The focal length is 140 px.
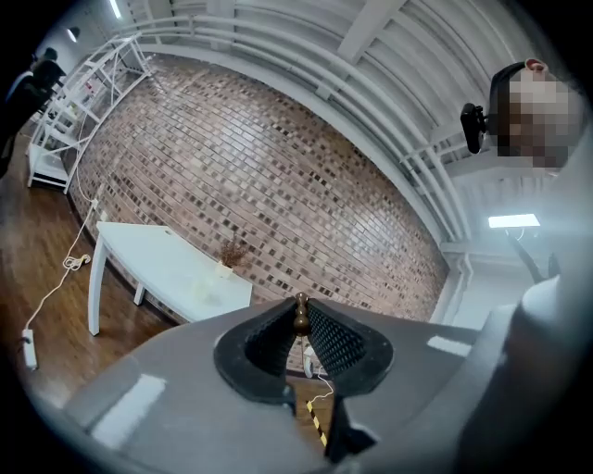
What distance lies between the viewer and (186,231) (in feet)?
2.866

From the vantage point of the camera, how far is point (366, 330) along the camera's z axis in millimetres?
56

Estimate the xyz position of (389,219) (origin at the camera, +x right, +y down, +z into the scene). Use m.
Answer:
(1.006, -0.165, 1.371)

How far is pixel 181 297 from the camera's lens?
41.3cm

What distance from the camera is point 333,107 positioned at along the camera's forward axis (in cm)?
118.2

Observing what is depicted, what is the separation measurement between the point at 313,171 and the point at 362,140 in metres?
0.769

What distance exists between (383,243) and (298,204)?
98.8 cm

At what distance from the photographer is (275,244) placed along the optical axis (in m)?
1.053

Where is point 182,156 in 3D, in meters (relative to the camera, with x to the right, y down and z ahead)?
(-0.920, -0.621, 0.836)

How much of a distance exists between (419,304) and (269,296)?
7.382 ft

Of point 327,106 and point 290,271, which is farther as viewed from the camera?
point 327,106

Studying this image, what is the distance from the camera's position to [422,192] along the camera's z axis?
1.516 meters

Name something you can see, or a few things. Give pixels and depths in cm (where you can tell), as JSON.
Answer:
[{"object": "table", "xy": [157, 263]}, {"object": "spoon", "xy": [301, 315], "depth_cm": 9.7}]

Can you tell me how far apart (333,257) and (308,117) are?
4.447ft

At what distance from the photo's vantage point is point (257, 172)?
1.006 meters

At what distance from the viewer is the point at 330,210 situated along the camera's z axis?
117.1 cm

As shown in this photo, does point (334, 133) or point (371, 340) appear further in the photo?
point (334, 133)

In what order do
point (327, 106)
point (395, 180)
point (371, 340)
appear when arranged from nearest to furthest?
point (371, 340)
point (327, 106)
point (395, 180)
